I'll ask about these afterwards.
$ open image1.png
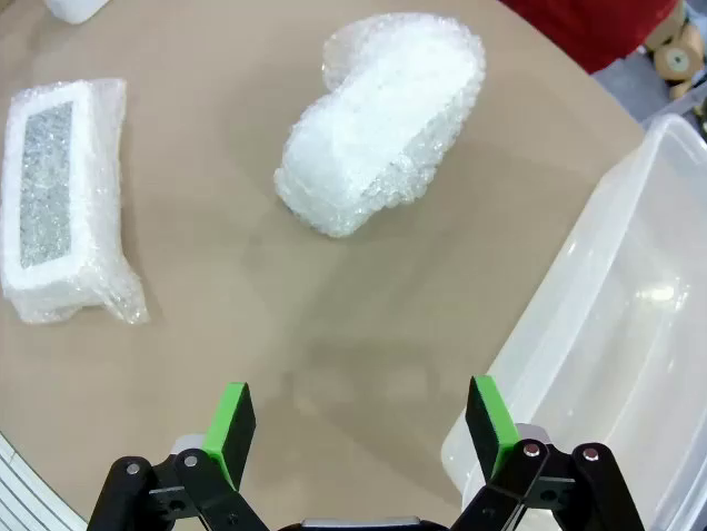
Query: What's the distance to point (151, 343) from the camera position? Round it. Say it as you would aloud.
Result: twenty-four centimetres
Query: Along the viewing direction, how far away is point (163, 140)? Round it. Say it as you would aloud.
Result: twenty-seven centimetres
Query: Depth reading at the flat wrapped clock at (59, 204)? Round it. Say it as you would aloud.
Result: nineteen centimetres
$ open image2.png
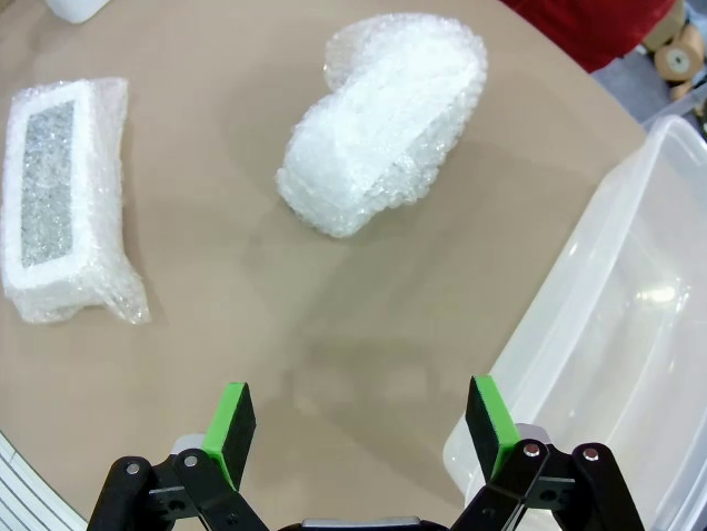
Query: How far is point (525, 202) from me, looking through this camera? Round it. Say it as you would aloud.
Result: thirty centimetres
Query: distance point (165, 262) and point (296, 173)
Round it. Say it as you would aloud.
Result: eleven centimetres
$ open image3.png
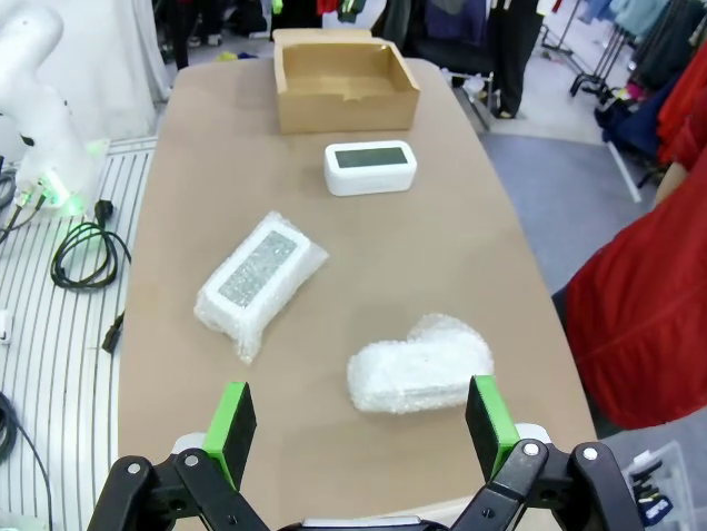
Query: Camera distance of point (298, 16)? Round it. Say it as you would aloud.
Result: one hundred sixty centimetres
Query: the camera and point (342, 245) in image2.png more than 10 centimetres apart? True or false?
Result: true
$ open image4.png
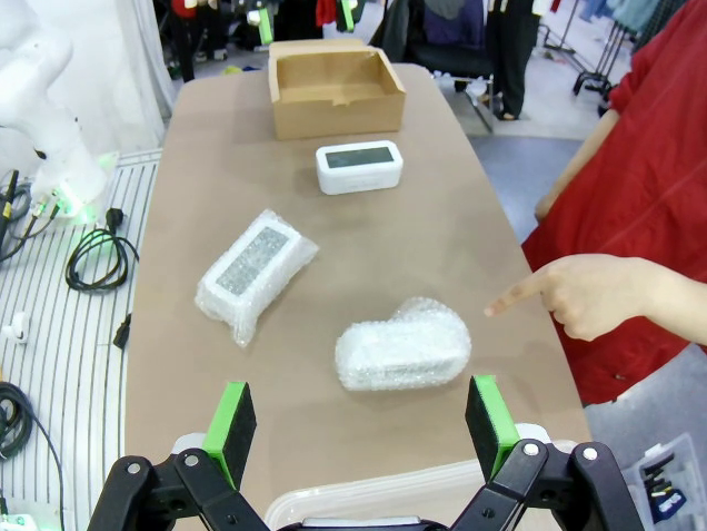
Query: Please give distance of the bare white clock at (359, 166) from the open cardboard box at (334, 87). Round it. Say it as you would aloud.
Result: thirty-two centimetres
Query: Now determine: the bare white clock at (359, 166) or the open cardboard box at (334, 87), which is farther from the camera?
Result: the open cardboard box
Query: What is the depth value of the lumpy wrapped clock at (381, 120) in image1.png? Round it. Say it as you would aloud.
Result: twenty centimetres
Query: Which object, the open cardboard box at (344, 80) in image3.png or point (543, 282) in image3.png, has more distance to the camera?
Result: the open cardboard box at (344, 80) in image3.png
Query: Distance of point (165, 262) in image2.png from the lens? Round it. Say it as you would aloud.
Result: twenty-five centimetres
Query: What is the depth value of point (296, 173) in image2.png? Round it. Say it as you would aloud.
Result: twenty-one centimetres
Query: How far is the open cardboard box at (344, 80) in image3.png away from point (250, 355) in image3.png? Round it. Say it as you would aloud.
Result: sixty-one centimetres
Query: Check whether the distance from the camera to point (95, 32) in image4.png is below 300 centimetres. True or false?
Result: true
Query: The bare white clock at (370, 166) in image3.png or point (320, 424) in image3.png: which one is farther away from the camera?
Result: the bare white clock at (370, 166) in image3.png
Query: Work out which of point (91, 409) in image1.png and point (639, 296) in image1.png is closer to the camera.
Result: point (91, 409) in image1.png
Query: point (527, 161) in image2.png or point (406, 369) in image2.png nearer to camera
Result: point (406, 369) in image2.png
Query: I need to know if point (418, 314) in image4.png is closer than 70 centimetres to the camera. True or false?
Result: true
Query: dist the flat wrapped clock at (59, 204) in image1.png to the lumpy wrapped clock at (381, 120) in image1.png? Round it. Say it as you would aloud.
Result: nineteen centimetres
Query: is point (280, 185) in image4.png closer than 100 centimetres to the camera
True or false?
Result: true
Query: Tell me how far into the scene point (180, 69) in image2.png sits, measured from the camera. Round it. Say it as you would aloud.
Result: twenty-eight centimetres
